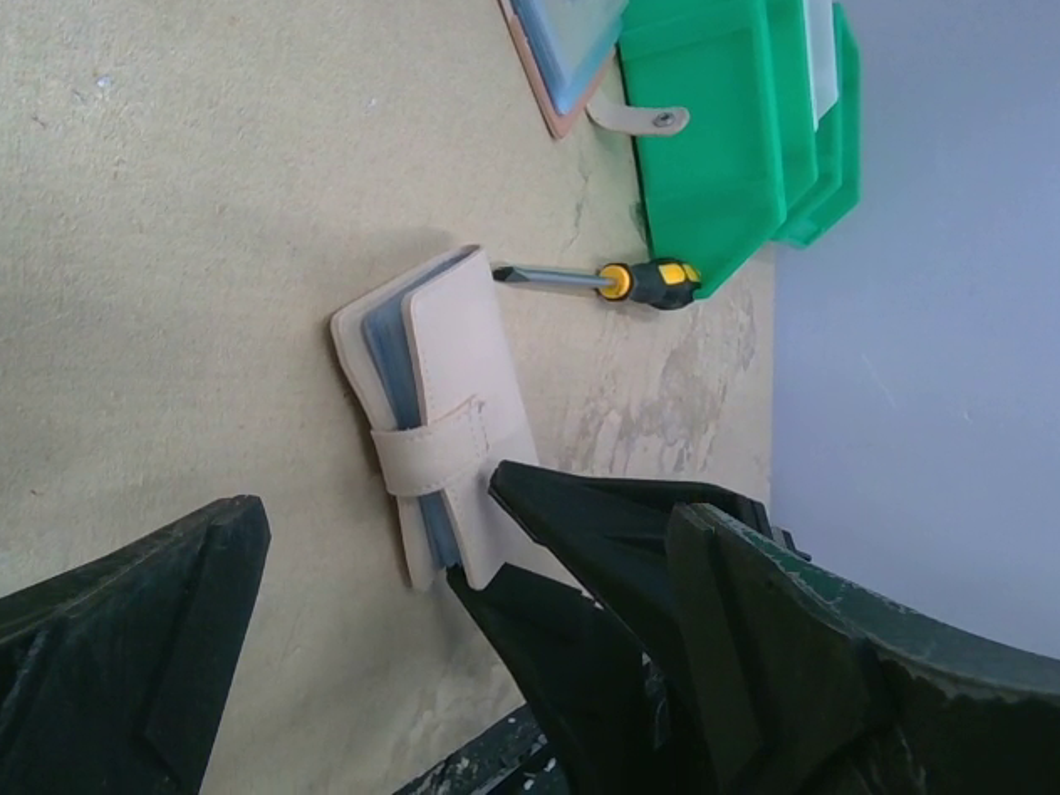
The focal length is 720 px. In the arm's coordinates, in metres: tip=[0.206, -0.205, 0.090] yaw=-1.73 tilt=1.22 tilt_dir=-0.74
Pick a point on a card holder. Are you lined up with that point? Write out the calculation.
Card holder: at (438, 368)
Where the gripper would land if it went straight down: (217, 498)
Error right in the image: about 0.055 m
Error up in the image: about 0.039 m
Image right, in the arm's axes = (cos(yaw), sin(yaw)) = (cos(-1.73), sin(-1.73)) = (-0.159, -0.987)
Image up, in the arm's axes = (-sin(yaw), cos(yaw)) = (0.987, -0.159)
Move = error right * image right + error up * image up = 0.055 * (-0.159, -0.987) + 0.039 * (0.987, -0.159) = (0.030, -0.060) m
Goal = tip + move = (0.206, -0.205) + (0.030, -0.060) = (0.236, -0.265) m
Distance to move = sqrt(0.030^2 + (-0.060)^2) = 0.067 m
Lined up (within 0.02 m)? 0.067 >= 0.02, so no
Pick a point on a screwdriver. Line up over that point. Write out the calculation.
Screwdriver: at (619, 280)
Where the gripper would land if it went straight down: (217, 498)
Error right in the image: about 0.219 m
Error up in the image: about 0.100 m
Image right, in the arm's axes = (cos(yaw), sin(yaw)) = (cos(-1.73), sin(-1.73)) = (-0.159, -0.987)
Image up, in the arm's axes = (-sin(yaw), cos(yaw)) = (0.987, -0.159)
Move = error right * image right + error up * image up = 0.219 * (-0.159, -0.987) + 0.100 * (0.987, -0.159) = (0.064, -0.232) m
Goal = tip + move = (0.206, -0.205) + (0.064, -0.232) = (0.270, -0.437) m
Distance to move = sqrt(0.064^2 + (-0.232)^2) = 0.241 m
Lined up to begin with (within 0.02 m)? 0.241 >= 0.02, so no
